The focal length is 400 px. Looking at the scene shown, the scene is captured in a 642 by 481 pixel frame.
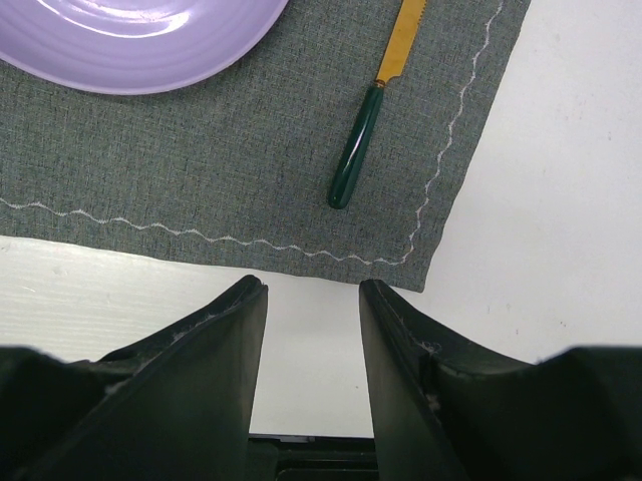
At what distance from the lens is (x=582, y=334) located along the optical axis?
1.164 feet

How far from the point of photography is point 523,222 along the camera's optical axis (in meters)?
0.31

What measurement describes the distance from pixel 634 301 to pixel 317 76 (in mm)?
352

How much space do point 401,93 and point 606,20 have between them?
0.16 meters

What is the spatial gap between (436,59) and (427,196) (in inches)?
3.62

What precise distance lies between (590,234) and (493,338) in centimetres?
11.8

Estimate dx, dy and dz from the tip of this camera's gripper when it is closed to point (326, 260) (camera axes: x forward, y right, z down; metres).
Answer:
(0.131, 0.008, -0.003)

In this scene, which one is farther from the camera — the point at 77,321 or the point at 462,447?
the point at 77,321

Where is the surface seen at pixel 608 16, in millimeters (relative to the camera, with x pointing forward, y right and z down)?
(276, 205, -156)

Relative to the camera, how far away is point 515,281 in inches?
12.67

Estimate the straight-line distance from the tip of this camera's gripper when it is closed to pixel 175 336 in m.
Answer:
0.07

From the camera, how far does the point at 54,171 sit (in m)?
0.23

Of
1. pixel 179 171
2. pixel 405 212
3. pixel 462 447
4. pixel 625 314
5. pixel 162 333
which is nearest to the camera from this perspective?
pixel 462 447

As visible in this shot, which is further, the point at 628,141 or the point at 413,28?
the point at 628,141

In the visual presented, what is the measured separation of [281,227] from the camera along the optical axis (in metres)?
0.27

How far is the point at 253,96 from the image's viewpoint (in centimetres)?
23.9

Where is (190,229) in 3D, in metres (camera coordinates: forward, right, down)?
(0.254, -0.083, -0.005)

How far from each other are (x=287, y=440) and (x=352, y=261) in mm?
163

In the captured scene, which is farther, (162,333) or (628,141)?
(628,141)

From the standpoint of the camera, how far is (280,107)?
246mm

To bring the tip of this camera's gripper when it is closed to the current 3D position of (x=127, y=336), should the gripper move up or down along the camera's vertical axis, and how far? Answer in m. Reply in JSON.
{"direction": "down", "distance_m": 0.048}

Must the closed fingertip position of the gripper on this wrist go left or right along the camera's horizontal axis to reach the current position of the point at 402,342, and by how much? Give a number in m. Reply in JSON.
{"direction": "right", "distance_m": 0.021}

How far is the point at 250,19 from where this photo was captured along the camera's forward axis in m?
0.21

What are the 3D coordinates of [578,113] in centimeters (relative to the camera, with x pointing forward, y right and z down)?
(29.2, 19.5, -9.3)

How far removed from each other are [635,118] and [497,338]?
205mm

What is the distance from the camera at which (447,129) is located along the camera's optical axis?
0.27 meters

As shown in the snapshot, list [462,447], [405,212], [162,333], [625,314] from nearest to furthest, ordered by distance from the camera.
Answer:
[462,447], [162,333], [405,212], [625,314]
